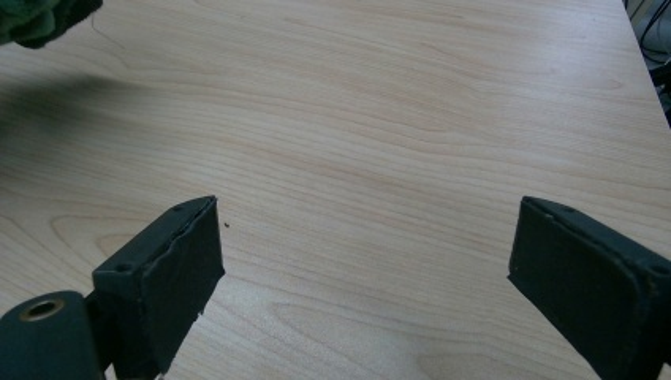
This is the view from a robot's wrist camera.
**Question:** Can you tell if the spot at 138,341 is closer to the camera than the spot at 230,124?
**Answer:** Yes

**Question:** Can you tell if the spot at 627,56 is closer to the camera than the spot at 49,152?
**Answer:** No

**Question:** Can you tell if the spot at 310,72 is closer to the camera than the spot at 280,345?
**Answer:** No

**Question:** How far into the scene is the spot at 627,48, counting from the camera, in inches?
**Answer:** 10 inches

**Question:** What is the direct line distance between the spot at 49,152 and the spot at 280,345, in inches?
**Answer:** 7 inches

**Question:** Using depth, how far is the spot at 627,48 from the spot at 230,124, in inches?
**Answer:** 12 inches

